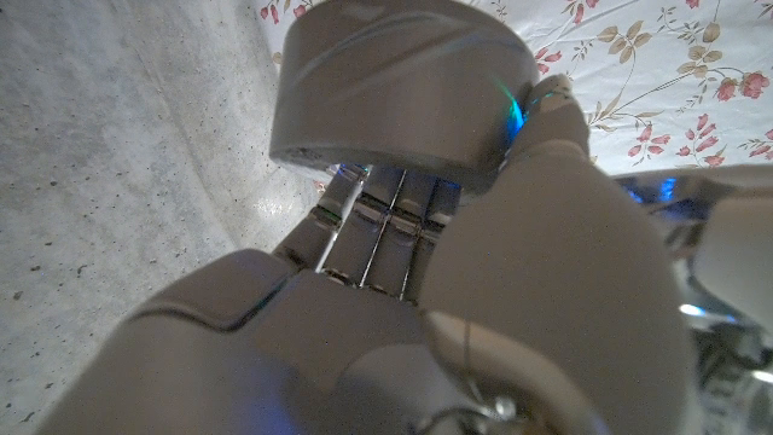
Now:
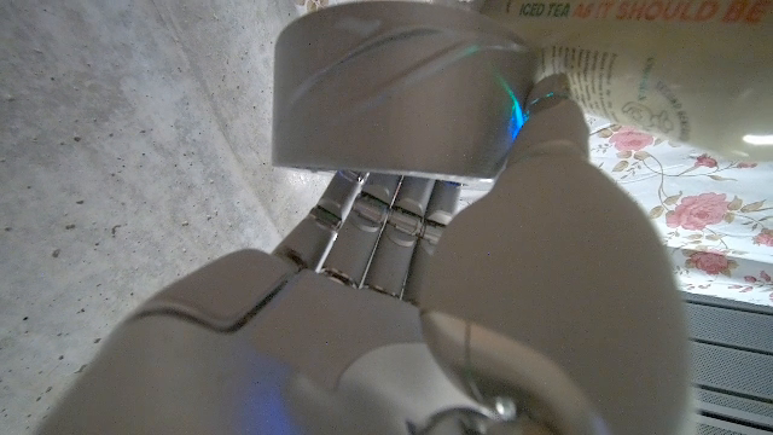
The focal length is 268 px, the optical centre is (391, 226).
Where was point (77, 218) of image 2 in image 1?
[44, 259]
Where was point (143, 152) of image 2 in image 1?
[117, 194]
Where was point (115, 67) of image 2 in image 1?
[98, 116]
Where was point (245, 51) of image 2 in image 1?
[224, 98]
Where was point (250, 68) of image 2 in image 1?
[227, 113]
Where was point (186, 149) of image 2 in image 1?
[160, 189]
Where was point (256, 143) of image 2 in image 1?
[229, 181]
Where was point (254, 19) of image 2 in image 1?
[234, 71]
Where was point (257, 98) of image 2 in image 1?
[233, 140]
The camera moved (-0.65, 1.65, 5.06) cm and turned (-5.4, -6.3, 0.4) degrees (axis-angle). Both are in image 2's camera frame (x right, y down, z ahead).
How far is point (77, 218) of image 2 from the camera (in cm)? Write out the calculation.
In image 1: (44, 259)
Lens distortion: small
Corrected for the turn = (44, 259) rotated by (5.4, 6.3, -0.4) degrees = (115, 233)
Disparity in x = 115 - 77 = 38 px
Pixels from centre = 115 - 391 = -276 px
Depth = (focal length × move right - pixels from centre × move ahead) / disparity = (268 × (-0.65) - (-276) × 5.06) / 38 = (-174.2 - (-1396.56)) / 38 = 1222.36 / 38 = 32.2 cm
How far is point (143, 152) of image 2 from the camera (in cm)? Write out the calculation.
In image 1: (117, 194)
Lens distortion: small
Corrected for the turn = (117, 194) rotated by (5.4, 6.3, -0.4) degrees = (168, 174)
Disparity in x = 168 - 143 = 25 px
Pixels from centre = 168 - 391 = -223 px
Depth = (focal length × move right - pixels from centre × move ahead) / disparity = (268 × (-0.65) - (-223) × 5.06) / 25 = (-174.2 - (-1128.38)) / 25 = 954.18 / 25 = 38.2 cm
